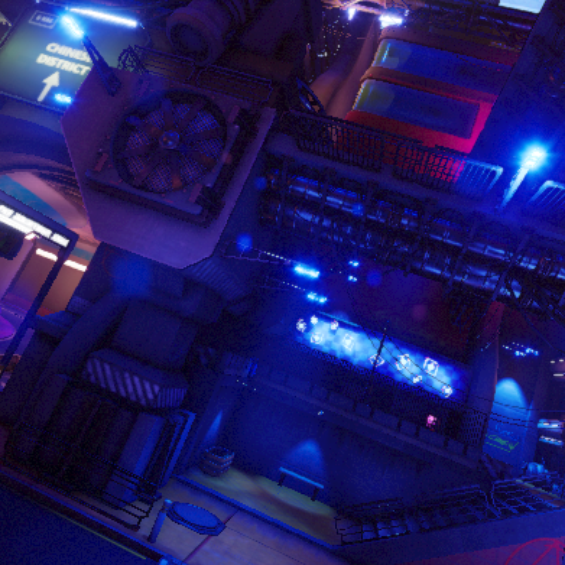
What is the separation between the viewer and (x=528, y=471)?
3326 centimetres

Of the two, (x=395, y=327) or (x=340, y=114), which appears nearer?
(x=395, y=327)

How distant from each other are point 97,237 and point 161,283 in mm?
2938

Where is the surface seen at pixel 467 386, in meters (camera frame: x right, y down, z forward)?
(12.40, 6.73, 31.23)

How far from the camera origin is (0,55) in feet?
76.1

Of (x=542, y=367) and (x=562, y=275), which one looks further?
(x=542, y=367)

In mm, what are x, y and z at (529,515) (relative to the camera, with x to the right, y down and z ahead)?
(9326, 8578, 18082)

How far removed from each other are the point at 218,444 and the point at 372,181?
56.7ft

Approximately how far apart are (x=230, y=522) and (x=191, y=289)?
8407 mm

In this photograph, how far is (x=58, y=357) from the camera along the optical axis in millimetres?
17937

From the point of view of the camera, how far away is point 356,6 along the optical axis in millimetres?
41769

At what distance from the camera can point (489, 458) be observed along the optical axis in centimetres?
2514

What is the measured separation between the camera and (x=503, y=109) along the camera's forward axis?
18111mm

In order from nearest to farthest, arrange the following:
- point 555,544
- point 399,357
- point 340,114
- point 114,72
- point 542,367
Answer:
point 114,72
point 555,544
point 399,357
point 542,367
point 340,114

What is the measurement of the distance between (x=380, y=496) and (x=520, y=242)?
16326 mm

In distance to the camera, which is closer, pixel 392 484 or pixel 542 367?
pixel 392 484

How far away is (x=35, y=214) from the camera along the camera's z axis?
48.1 feet

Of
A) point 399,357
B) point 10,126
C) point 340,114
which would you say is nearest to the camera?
point 10,126

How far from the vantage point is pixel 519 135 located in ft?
59.4

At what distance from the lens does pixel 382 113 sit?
37594 mm

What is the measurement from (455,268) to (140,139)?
37.7 feet

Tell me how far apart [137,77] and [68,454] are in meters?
12.9

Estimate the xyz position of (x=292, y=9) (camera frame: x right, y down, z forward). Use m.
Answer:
(0.59, -15.69, 24.70)
